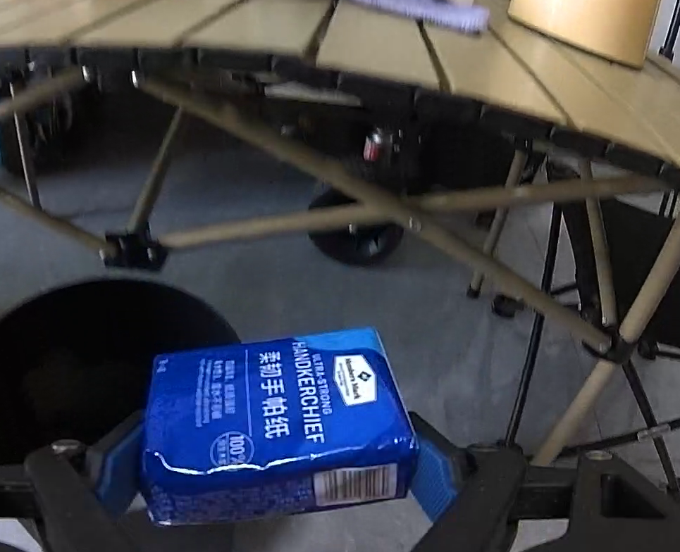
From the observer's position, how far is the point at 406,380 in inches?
28.86

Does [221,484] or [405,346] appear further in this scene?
[405,346]

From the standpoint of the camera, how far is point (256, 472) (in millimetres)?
111

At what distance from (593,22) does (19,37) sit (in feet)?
1.38

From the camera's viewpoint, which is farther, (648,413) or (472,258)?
(648,413)

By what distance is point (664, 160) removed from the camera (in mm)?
207

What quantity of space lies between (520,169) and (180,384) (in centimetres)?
70.9

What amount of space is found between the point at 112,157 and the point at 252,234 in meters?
0.89

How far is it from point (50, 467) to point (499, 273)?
0.32 m

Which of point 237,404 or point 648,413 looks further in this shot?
point 648,413

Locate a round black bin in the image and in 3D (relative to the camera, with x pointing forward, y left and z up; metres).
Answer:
(84, 359), at (0.427, 0.228, -0.074)

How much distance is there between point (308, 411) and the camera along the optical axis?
12.5 cm

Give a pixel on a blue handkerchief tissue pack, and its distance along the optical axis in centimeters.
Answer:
[276,415], 12.4 centimeters

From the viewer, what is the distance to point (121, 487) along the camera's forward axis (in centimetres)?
9.7

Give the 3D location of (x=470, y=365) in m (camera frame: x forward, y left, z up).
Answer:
(0.779, -0.201, -0.134)

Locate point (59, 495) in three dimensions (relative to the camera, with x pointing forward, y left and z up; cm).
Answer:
(6.9, 4.4, -3.5)

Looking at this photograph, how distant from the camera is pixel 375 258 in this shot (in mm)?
889

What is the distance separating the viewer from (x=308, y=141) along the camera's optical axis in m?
1.22

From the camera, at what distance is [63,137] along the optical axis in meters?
0.83
